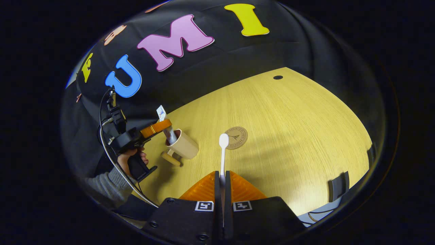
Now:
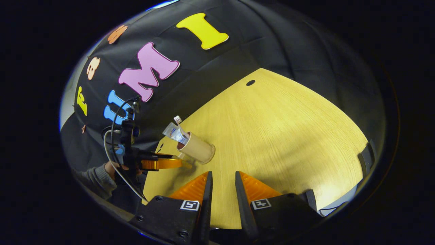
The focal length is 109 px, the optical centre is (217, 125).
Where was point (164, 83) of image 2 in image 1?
[189, 56]
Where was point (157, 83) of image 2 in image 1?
[181, 54]
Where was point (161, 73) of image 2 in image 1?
[190, 44]
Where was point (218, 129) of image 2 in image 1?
[248, 112]
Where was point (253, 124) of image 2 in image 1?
[290, 112]
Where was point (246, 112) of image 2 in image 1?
[280, 101]
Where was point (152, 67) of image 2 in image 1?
[183, 37]
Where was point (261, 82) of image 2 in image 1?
[288, 79]
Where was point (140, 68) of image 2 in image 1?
[168, 35]
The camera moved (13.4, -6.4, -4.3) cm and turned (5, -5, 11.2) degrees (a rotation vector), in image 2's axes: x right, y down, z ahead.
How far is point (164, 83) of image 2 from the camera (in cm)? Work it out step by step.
Same point in image 1: (189, 56)
Lens distortion: too large to triangulate
Depth by eye ≈ 55.3 cm
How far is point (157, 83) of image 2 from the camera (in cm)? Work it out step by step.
Same point in image 1: (181, 54)
Lens distortion: too large to triangulate
Depth by eye ≈ 54.0 cm
